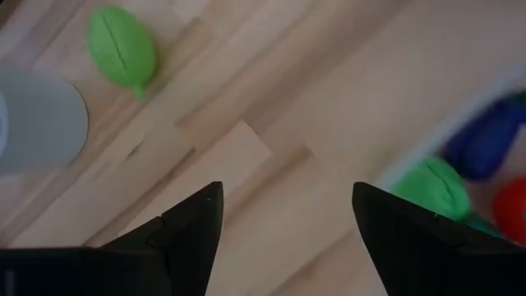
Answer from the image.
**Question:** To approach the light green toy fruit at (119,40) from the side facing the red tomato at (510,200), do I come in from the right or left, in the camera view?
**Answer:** Right.

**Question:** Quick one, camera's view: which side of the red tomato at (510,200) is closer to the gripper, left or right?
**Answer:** Left.

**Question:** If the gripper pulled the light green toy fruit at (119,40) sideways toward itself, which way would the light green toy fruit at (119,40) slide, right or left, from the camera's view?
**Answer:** Right.

